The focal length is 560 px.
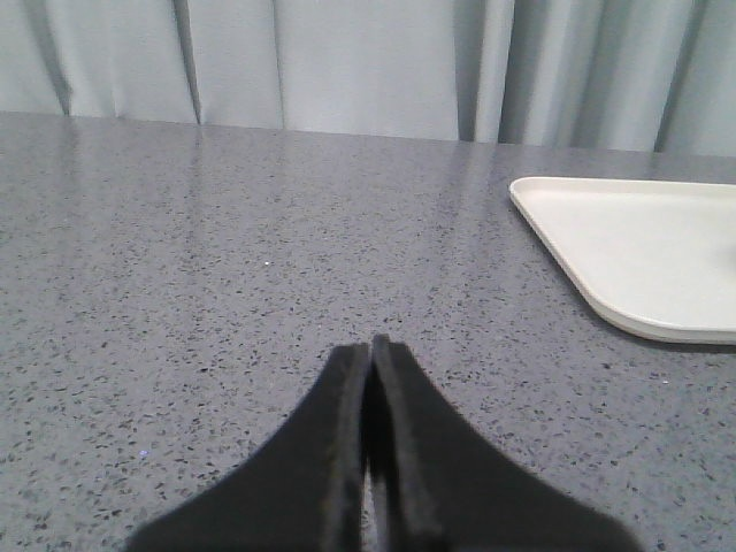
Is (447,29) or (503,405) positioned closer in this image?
(503,405)

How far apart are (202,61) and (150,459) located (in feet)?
1.508

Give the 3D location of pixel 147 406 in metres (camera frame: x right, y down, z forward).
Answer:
(-0.082, 0.058, 0.211)

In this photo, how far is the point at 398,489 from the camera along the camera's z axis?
0.071 metres

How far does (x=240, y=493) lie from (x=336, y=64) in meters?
0.545

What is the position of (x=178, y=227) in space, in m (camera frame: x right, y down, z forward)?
(-0.120, -0.015, 0.358)

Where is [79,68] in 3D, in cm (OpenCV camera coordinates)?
(-28.8, -18.1, 56.7)

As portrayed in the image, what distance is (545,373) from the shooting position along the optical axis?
0.243 meters

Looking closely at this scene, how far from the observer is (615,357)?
0.257m

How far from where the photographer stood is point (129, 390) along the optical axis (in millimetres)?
219

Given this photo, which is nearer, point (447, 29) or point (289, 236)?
point (289, 236)

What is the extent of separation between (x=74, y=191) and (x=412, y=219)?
0.786 ft

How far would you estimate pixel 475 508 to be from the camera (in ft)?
0.198

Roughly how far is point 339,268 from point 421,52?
1.057 feet

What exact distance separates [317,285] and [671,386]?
0.170 m

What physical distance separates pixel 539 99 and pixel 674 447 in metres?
0.444

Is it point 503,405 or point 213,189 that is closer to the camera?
point 503,405

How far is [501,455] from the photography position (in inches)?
2.84

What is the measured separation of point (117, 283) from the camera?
0.953ft

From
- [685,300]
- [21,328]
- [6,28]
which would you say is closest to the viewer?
[21,328]

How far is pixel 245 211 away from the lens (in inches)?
15.33

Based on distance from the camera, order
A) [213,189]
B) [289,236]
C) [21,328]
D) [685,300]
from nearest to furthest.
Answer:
1. [21,328]
2. [685,300]
3. [289,236]
4. [213,189]

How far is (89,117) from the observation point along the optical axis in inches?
23.15
